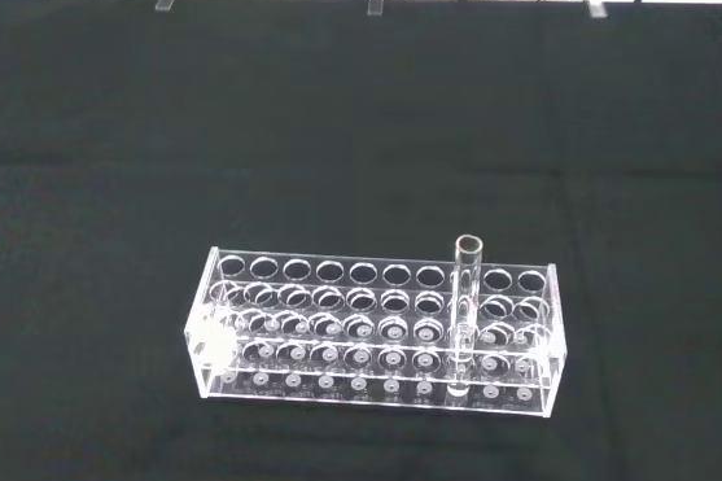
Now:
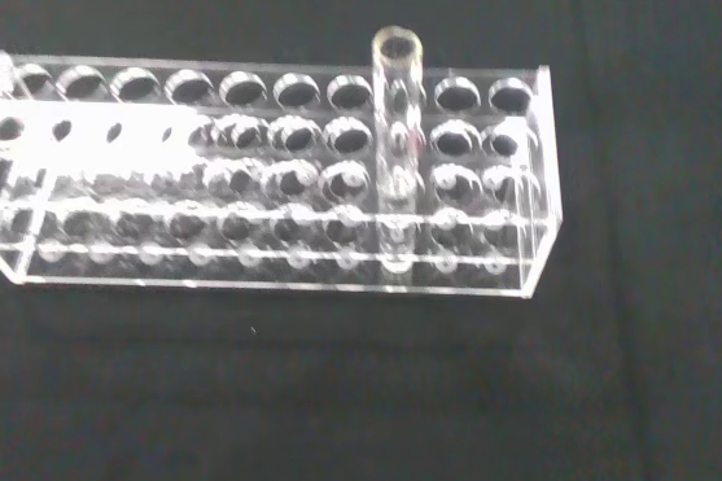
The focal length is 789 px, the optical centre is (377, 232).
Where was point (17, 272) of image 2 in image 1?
[206, 389]
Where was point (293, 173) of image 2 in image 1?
[392, 325]
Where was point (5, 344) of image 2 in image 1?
[197, 435]
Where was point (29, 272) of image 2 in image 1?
[211, 390]
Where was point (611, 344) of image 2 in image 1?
[604, 448]
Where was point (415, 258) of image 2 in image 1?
[471, 382]
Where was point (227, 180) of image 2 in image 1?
[349, 329]
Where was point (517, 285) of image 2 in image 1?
[540, 407]
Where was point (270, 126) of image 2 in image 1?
[378, 295]
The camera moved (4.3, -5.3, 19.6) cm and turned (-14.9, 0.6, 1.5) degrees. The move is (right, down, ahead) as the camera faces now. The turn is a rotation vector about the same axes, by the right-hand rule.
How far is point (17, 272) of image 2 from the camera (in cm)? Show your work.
In image 1: (206, 389)
Lens distortion: small
Corrected for the turn = (206, 389) rotated by (14.9, -0.6, -1.5) degrees = (202, 186)
Shift in x = 202 - 17 = 185 px
Pixels from centre = 202 - 377 = -175 px
Depth = (focal length * move right - pixels from centre * move ahead) / shift = (789 * 4.3 - (-175) * 19.6) / 185 = (3392.7 - (-3430)) / 185 = 6822.7 / 185 = 36.9 cm
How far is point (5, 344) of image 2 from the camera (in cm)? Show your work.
In image 1: (197, 435)
Lens distortion: small
Corrected for the turn = (197, 435) rotated by (14.9, -0.6, -1.5) degrees = (197, 230)
Shift in x = 197 - 5 = 192 px
Pixels from centre = 197 - 377 = -180 px
Depth = (focal length * move right - pixels from centre * move ahead) / shift = (789 * 4.3 - (-180) * 19.6) / 192 = (3392.7 - (-3528)) / 192 = 6920.7 / 192 = 36.0 cm
